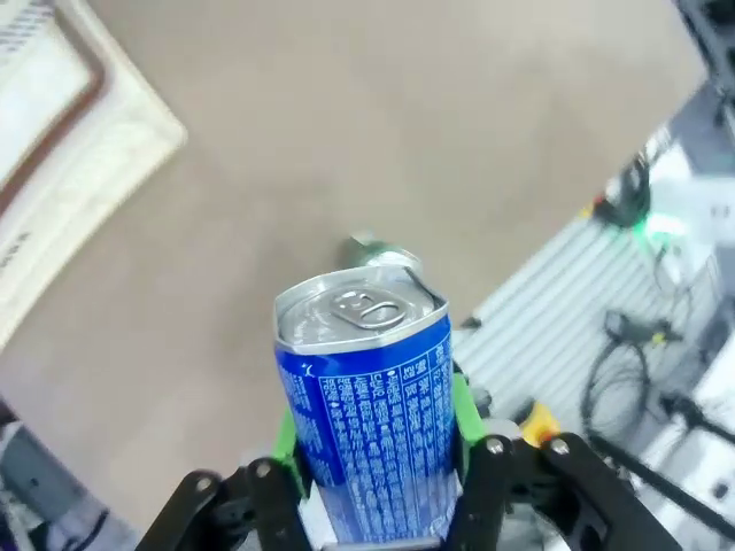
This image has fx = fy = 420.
the point at (412, 330) depth from viewpoint: 104 millimeters
distance camera to the point at (446, 473): 120 millimeters
estimated depth of the point at (345, 458): 110 millimeters
farther object (the point at (142, 180) | the point at (603, 100)): The point at (603, 100)
the point at (142, 180) distance from the point at (603, 100): 594 millimeters
